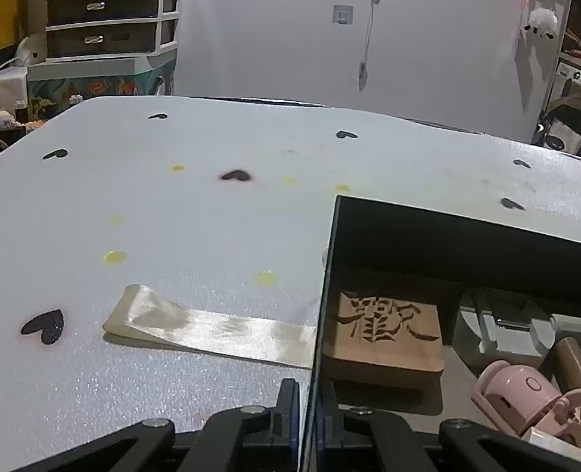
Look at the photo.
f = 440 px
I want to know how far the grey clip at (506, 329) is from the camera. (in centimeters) 23.5 cm
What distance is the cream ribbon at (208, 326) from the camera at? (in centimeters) 24.6 cm
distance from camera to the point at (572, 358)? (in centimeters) 21.0 cm
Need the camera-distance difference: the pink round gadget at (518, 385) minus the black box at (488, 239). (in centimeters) -5.0 cm
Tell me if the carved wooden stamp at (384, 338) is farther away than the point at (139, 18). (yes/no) no
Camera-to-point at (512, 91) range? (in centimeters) 119.0 cm
